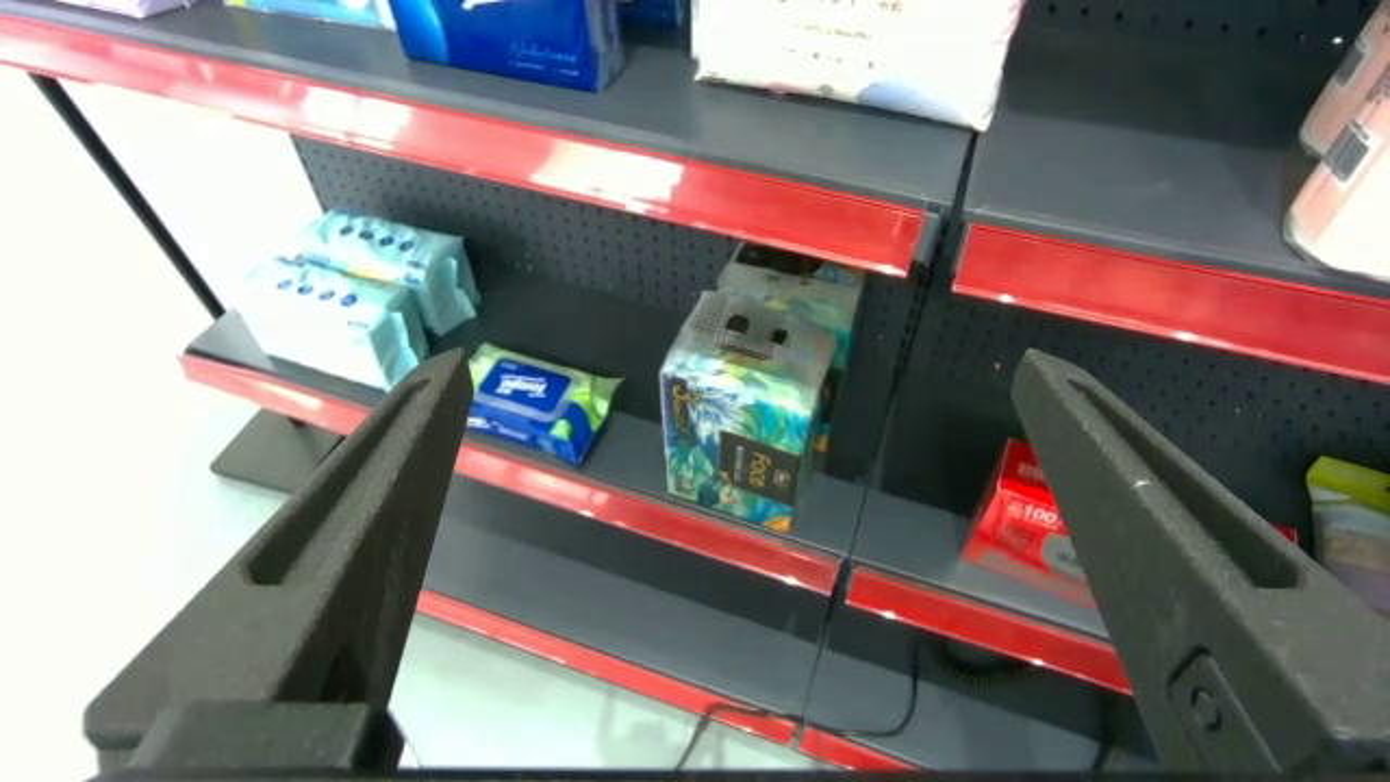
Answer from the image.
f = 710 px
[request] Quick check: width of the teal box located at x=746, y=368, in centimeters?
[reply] That'd be about 13.4 centimeters.
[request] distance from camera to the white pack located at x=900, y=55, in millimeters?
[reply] 433 millimeters or so.
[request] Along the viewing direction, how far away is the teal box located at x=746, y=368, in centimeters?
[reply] The camera is 59.9 centimeters from the teal box located at x=746, y=368.
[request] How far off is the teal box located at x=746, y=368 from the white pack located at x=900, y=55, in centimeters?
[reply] Looks like 26.2 centimeters.
